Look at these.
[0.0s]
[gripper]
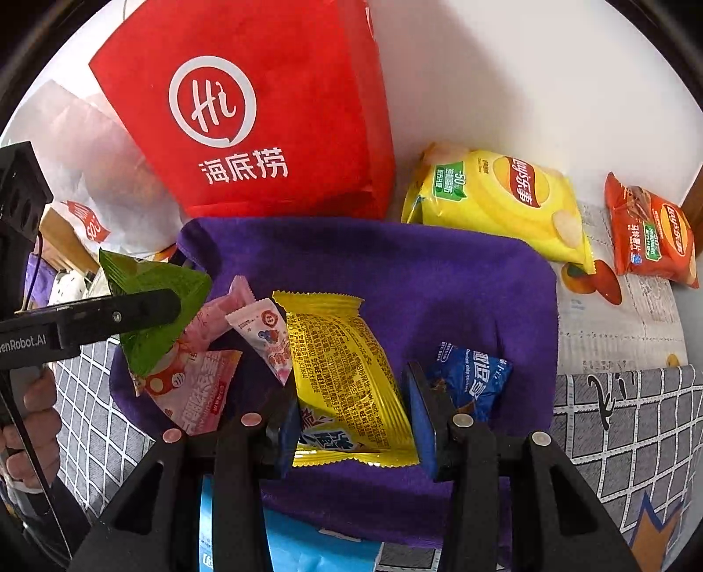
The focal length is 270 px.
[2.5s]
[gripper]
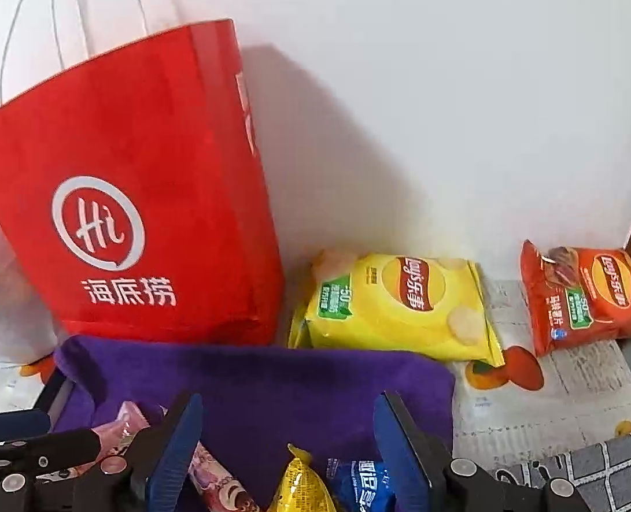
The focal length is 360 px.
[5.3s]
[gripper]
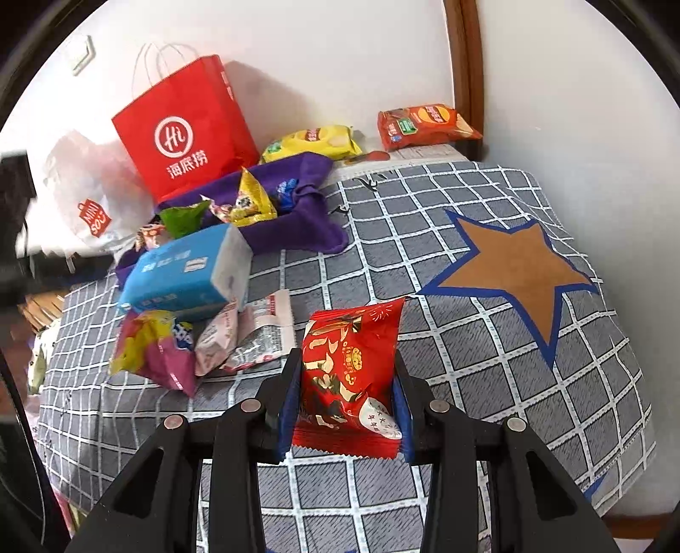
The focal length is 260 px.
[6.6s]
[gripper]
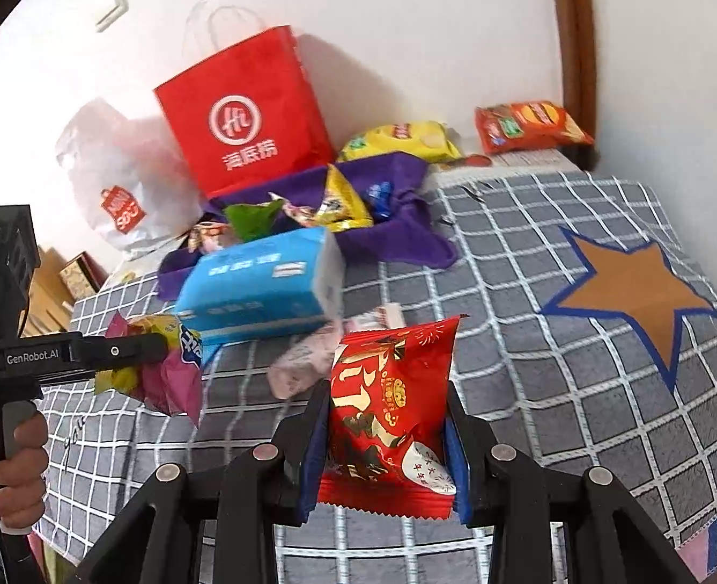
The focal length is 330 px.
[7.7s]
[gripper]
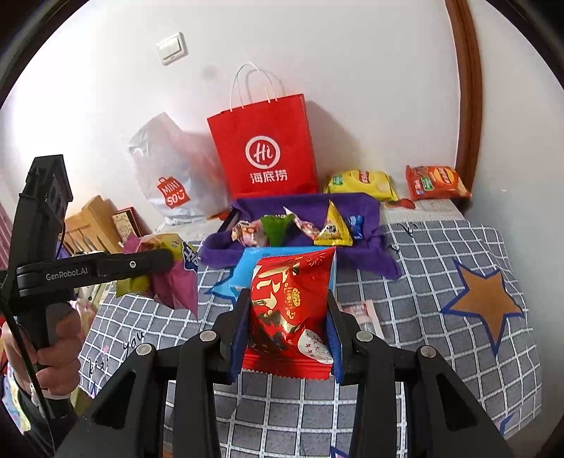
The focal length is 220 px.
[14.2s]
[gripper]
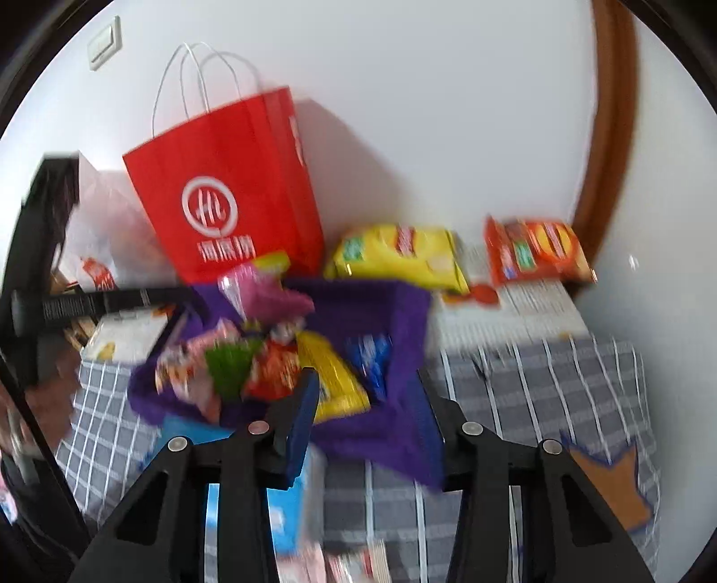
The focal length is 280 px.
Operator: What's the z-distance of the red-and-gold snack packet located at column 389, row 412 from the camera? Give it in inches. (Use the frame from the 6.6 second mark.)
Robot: 3.5
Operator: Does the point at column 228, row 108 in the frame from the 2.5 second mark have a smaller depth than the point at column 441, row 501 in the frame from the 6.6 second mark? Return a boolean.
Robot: false
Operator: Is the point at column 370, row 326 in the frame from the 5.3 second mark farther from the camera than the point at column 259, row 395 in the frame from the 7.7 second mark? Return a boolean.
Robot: false
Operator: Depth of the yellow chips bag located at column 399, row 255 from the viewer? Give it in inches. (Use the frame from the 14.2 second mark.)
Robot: 14.3
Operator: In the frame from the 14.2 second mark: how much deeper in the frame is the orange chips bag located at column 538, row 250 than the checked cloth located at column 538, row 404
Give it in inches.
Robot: 4.8
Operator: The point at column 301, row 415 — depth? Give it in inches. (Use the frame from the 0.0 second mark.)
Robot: 3.7
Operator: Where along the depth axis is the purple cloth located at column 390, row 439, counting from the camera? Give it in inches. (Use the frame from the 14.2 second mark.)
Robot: 7.8
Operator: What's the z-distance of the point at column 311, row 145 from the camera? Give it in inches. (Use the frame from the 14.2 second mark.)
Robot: 13.1
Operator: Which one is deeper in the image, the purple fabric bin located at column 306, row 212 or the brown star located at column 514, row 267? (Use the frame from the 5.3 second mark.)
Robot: purple fabric bin
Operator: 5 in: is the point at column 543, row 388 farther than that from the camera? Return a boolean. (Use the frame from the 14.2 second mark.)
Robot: true
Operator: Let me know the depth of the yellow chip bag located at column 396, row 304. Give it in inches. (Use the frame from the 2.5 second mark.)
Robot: 11.7
